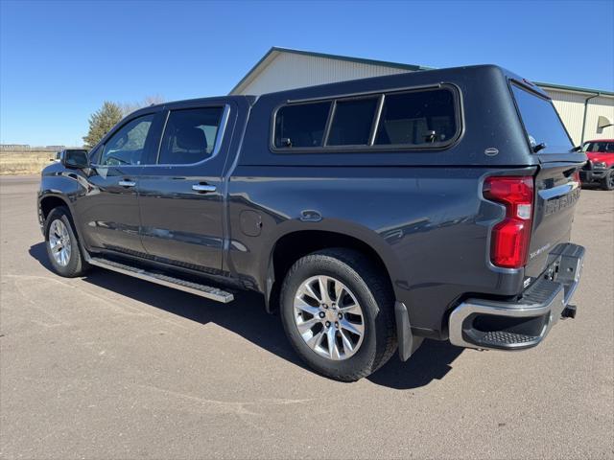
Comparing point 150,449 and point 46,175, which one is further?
point 46,175

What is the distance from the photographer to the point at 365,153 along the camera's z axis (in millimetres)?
2834

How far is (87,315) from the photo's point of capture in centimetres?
434

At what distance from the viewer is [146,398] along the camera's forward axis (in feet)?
9.61

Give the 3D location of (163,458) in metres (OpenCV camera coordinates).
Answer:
(-0.77, 1.23, 2.37)

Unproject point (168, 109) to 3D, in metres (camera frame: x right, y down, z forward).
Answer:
(-1.35, -1.17, 4.27)

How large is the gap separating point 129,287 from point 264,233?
2.69m

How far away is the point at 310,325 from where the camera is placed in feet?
10.5

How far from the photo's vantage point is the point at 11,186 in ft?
70.8

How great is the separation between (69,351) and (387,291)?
2644mm

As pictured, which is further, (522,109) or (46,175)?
(46,175)

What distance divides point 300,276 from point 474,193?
52.7 inches

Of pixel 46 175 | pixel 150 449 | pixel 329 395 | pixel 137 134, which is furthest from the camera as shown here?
pixel 46 175

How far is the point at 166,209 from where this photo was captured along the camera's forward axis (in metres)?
4.01

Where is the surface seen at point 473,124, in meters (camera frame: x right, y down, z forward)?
(0.93, -0.59, 2.46)

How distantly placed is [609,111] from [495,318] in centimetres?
3124

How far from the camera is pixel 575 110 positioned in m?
25.5

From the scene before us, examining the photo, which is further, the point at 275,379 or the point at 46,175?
the point at 46,175

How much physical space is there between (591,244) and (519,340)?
5929 millimetres

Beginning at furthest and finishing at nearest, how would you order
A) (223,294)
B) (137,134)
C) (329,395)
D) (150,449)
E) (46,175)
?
(46,175) → (137,134) → (223,294) → (329,395) → (150,449)

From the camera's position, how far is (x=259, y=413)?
275 cm

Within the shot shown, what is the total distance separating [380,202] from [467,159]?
56 centimetres

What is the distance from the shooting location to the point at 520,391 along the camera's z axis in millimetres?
2945
